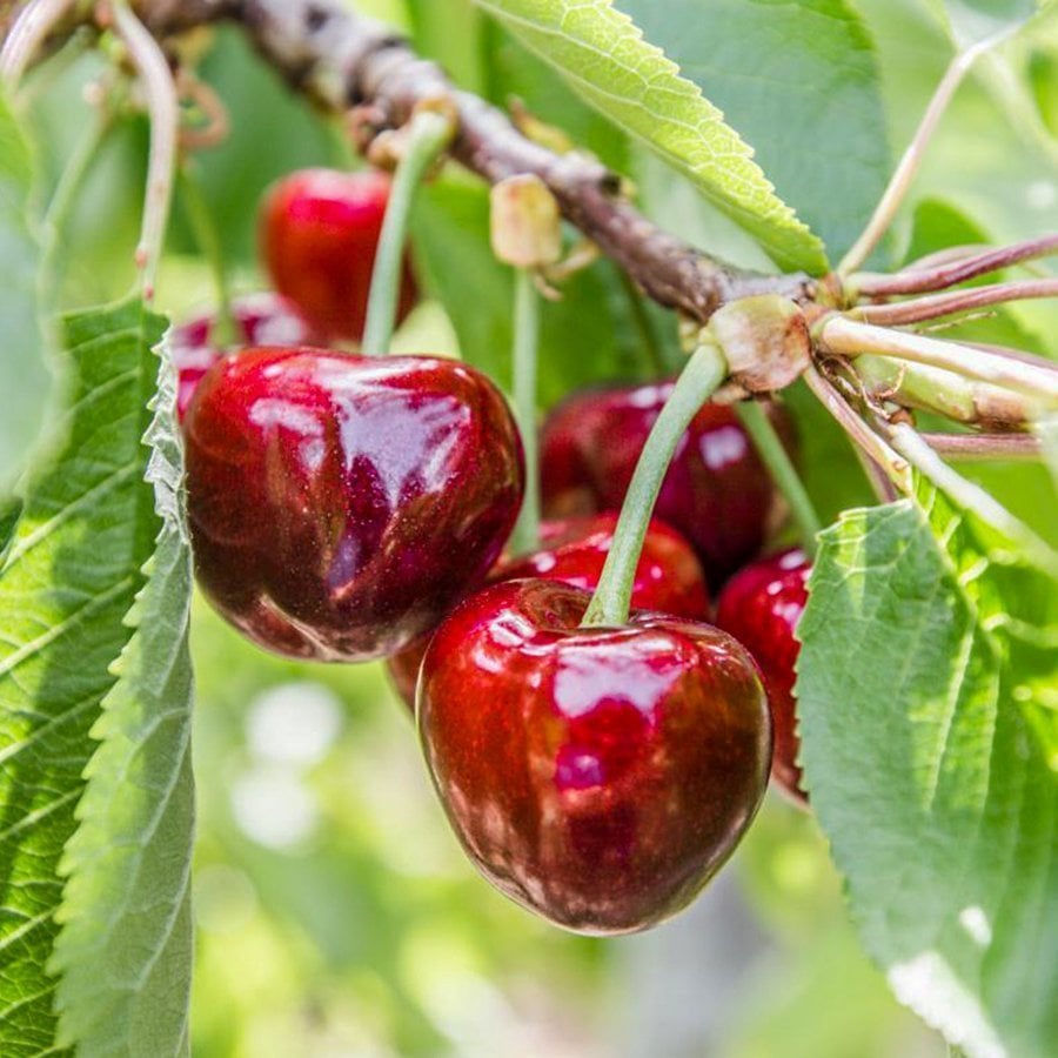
The depth of the cluster of cherries at x=471, y=616 is 0.190 m.
The camera is separated from the ripe red cherry at x=591, y=752 by 0.181 m.
In camera coordinates, the cherry stem at x=649, y=484 has a depth of 0.196 m.
The depth of pixel x=663, y=791 is 0.182 m.
The depth at the green leaf at x=139, y=810 is 0.182 m.
How much farther pixel x=737, y=483 is than pixel x=872, y=658 from the camera: 0.053 m.
The image puts pixel x=21, y=815 at a depth of 0.189 m.
